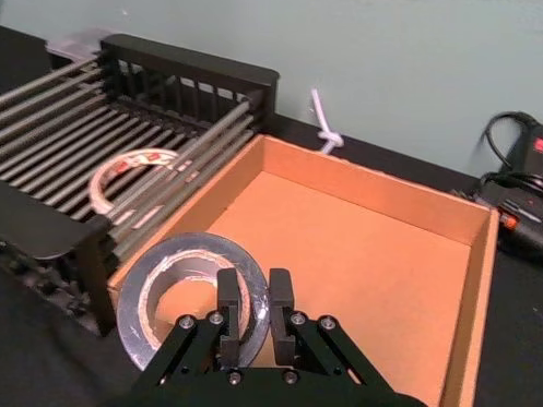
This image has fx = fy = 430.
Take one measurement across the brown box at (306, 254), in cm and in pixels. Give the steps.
True size ≈ 20.2 cm
Edges: (178, 211), (484, 315)
Size in pixels = √((484 - 178)² + (315 - 211)²) = 323 px
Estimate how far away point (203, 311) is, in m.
0.289
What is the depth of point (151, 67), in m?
0.454
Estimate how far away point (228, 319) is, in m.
0.157
